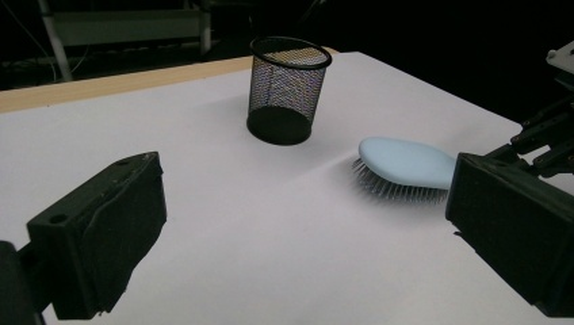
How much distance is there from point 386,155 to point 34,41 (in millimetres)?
1904

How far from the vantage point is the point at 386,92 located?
0.521 metres

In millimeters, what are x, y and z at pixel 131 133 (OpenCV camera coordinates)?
(-170, -32, 322)

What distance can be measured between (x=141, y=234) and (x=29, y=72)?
6.825 ft

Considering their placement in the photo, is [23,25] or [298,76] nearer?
[298,76]

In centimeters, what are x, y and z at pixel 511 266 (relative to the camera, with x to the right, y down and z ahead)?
(5.6, 2.6, 7.3)

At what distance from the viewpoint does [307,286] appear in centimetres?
21.6

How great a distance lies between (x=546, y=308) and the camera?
6.5 cm

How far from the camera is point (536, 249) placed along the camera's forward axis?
66 mm

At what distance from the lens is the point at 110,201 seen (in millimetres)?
64

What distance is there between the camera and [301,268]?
22.6cm

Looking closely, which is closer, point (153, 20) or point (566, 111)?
point (566, 111)

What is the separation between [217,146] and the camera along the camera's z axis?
327 millimetres

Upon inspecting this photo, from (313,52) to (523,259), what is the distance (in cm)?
31.6

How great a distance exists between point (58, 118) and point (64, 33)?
1380mm

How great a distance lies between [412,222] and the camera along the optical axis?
0.283 meters

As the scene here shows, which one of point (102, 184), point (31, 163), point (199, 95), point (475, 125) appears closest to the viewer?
point (102, 184)

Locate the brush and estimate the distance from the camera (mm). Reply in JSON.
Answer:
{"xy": [406, 161], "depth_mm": 288}
